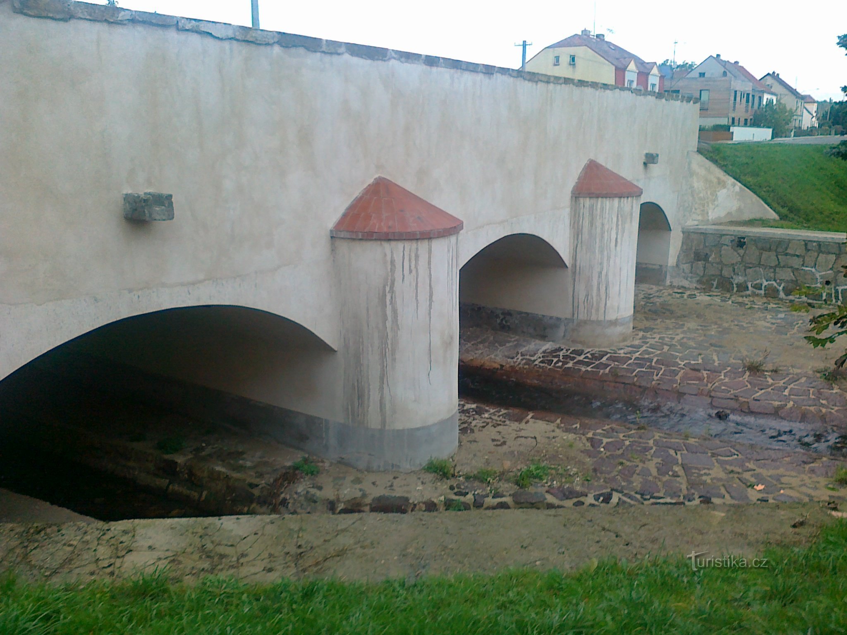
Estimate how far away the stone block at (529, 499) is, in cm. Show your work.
Opposite edges: (512, 498), (546, 499)
Physical size ≈ 36.5 cm
Size in pixels = √((546 − 512)² + (499 − 498)²) = 34 px
Focal length ≈ 680 px
Depth = focal length × physical size ÷ size in pixels = 680 × 36.5 ÷ 34 = 730.0 cm
